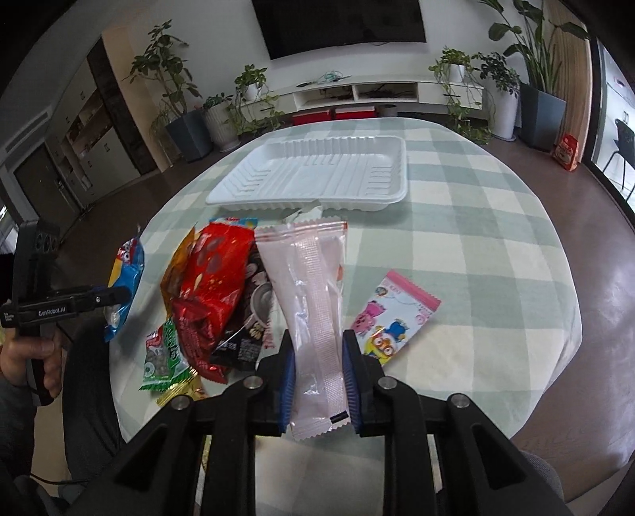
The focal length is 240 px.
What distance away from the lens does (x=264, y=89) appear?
1.639 meters

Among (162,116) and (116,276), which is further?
(162,116)

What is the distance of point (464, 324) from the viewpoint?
6.51 inches

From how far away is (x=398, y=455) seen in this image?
1.72 inches

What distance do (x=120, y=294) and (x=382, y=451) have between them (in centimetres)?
27.6

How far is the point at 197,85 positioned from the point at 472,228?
2.667 m

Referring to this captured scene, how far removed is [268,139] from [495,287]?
0.565m

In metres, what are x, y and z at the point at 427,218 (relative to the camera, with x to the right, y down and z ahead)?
(0.119, -0.064, 0.245)

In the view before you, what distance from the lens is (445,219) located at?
23.9cm

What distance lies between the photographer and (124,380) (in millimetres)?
189

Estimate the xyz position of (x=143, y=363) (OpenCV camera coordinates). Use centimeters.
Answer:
(-19.2, 9.5, 20.2)

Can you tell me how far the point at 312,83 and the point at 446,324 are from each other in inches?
86.41

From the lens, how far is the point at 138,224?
1.621 metres

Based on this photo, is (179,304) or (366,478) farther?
(179,304)

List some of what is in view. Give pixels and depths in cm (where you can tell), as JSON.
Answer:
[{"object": "red packet", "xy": [214, 278], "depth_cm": 16.9}, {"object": "pink see-through packet", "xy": [313, 302]}, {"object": "checked table", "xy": [496, 246], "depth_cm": 20.2}, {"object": "cartoon packet", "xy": [397, 314], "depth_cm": 16.4}, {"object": "white tray", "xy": [253, 195]}]

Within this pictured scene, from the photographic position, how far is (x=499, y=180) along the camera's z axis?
267mm

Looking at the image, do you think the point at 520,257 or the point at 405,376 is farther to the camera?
the point at 520,257

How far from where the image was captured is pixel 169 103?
1.725 metres
